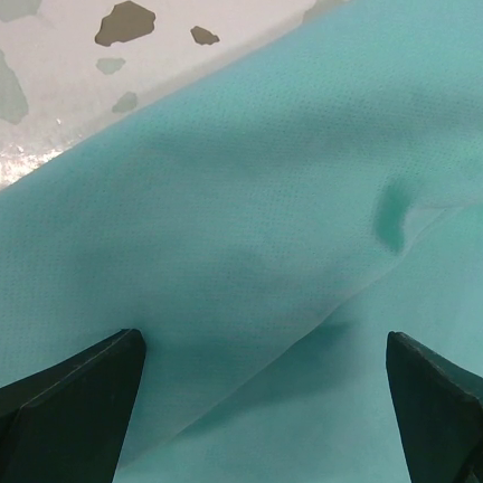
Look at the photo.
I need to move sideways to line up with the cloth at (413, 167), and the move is 5.2cm right.
